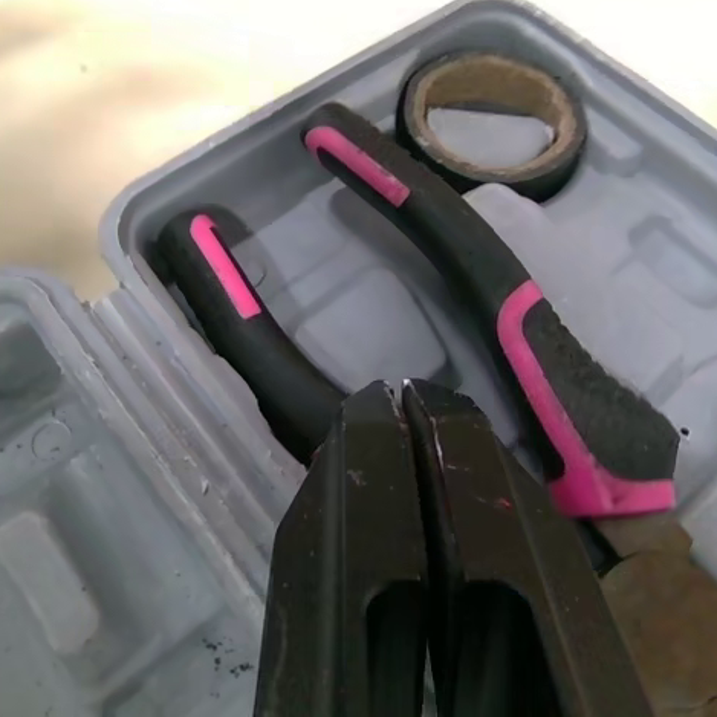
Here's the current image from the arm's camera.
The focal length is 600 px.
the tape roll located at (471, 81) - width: 0.041 metres
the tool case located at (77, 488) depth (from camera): 0.103 metres
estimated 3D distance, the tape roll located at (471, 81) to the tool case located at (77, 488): 0.120 metres
